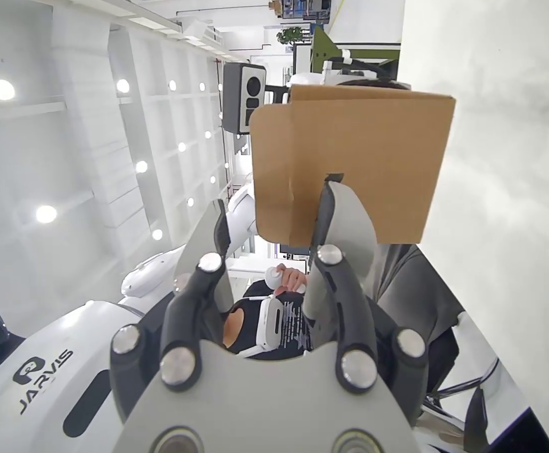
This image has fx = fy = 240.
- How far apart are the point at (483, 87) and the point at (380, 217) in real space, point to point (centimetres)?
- about 26.8 cm
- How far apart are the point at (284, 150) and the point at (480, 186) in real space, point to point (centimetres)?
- about 28.5 cm
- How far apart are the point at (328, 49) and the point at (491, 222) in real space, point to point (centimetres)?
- about 71.4 cm
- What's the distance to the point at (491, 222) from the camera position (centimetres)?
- about 25.4 cm
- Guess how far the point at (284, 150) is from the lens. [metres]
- about 0.120 m
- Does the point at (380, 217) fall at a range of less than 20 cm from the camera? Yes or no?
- yes
